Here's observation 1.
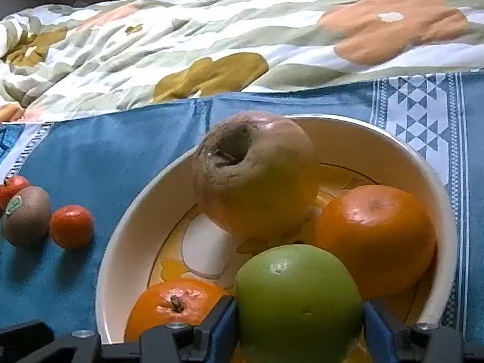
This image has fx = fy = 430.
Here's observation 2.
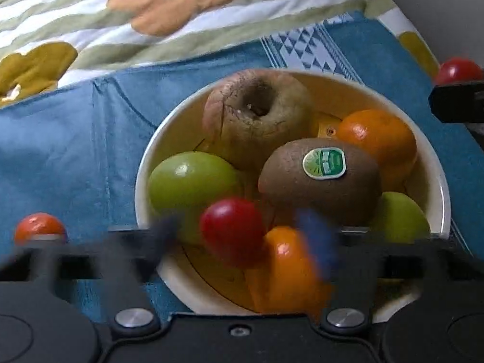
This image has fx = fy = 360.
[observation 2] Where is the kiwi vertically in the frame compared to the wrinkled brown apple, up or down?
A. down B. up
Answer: A
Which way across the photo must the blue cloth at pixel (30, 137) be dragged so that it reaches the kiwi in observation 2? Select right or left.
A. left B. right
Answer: B
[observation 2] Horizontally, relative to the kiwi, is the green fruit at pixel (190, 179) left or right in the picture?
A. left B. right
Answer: A
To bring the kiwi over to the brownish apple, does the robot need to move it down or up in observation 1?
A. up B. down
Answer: A
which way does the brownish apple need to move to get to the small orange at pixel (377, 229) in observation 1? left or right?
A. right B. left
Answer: A
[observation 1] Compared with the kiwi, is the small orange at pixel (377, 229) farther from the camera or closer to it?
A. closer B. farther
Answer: A
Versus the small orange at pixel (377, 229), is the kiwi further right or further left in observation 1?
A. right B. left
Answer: B
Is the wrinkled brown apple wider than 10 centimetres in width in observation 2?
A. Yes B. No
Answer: B
